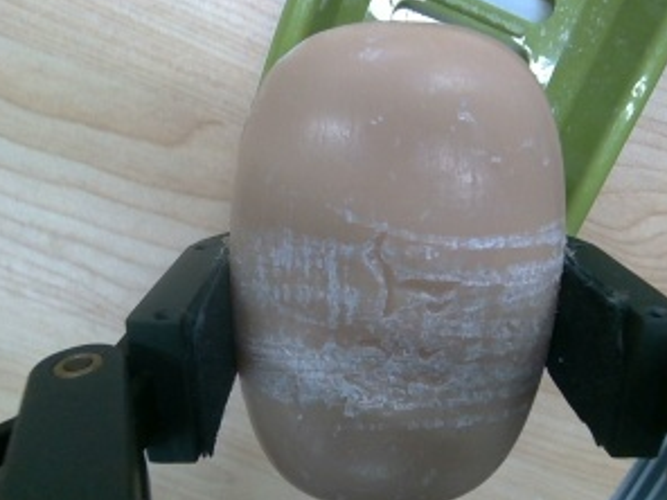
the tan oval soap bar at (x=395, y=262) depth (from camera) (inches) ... 3
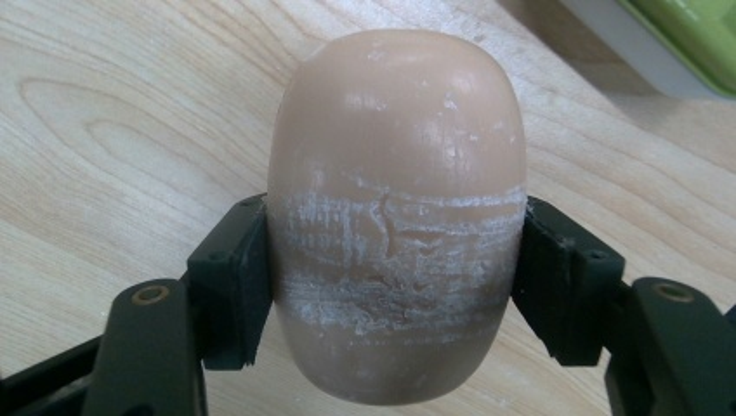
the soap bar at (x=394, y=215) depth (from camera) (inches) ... 3
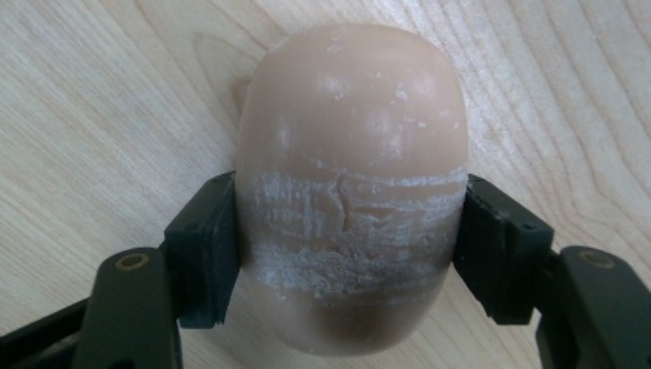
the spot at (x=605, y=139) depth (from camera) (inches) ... 4
